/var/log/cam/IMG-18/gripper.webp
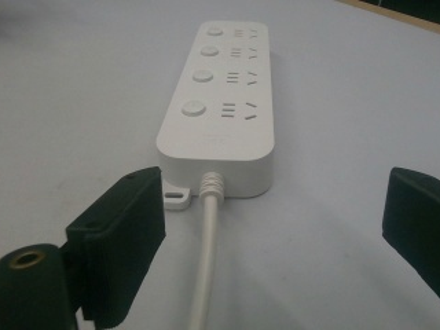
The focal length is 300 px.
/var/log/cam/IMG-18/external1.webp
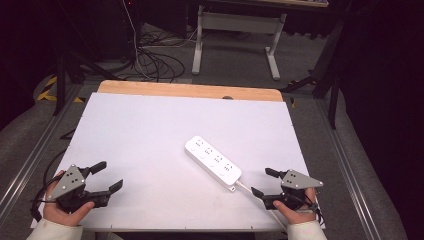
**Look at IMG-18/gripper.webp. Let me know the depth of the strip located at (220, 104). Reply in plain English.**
The camera sees the strip located at (220, 104) at a depth of 0.194 m.

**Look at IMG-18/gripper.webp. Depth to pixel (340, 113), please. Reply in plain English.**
From the lens, pixel (340, 113) is about 0.242 m away.

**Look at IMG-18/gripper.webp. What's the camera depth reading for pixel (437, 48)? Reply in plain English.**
Pixel (437, 48) lies at roughly 0.335 m from the camera.

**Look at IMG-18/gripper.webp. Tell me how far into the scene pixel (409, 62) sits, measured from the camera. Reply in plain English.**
Pixel (409, 62) appears at a camera distance of 0.310 m.

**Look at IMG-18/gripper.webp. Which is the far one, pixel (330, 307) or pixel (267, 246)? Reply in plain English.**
In terms of distance to the camera, between pixel (330, 307) and pixel (267, 246) the larger belongs to pixel (267, 246).

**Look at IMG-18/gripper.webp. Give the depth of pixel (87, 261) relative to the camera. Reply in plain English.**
From the lens, pixel (87, 261) is about 0.065 m away.

